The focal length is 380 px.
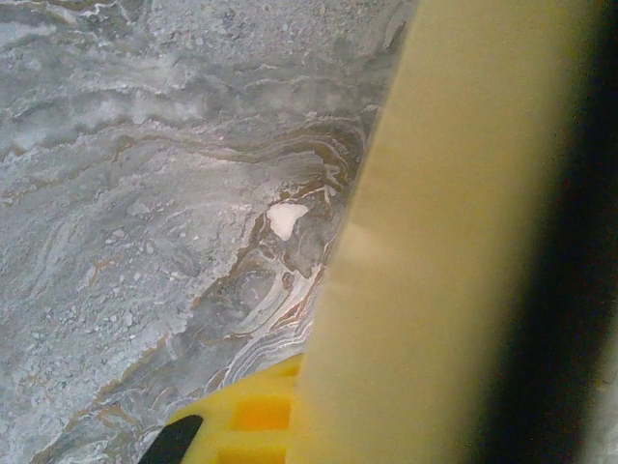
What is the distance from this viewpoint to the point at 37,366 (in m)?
0.190

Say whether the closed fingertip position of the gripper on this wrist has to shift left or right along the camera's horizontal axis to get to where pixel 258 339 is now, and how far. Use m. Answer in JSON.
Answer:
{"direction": "left", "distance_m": 0.031}

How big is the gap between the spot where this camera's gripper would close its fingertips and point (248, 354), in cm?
12.1

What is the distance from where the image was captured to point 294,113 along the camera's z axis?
204mm

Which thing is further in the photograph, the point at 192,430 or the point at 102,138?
the point at 102,138

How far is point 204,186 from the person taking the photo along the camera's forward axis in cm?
19.9

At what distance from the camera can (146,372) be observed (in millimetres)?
198

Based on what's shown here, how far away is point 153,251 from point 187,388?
7.5 centimetres

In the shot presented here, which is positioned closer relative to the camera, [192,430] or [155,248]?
[192,430]

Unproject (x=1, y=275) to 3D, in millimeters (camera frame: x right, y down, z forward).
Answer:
(-156, 22, 187)

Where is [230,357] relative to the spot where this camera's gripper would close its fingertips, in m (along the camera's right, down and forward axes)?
(-0.046, 0.032, 0.110)

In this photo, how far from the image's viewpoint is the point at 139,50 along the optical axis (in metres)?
0.193

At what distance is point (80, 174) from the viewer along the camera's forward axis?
191 mm

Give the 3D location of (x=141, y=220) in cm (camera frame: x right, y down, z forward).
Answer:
(-8.9, -0.6, 19.5)

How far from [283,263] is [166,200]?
0.069 metres

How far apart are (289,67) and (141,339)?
0.164m

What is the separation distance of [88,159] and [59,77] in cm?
4.3

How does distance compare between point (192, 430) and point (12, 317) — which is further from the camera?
point (12, 317)

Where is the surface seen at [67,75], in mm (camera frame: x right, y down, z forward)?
(-124, -79, 189)

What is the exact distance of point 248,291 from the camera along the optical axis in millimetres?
203

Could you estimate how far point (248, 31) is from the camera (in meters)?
0.200

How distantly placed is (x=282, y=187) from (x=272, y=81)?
5.6 cm

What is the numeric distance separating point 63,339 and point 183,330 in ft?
0.198

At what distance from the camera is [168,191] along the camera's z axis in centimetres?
19.7

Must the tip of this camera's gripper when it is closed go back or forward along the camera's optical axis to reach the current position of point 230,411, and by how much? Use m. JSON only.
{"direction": "back", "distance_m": 0.026}
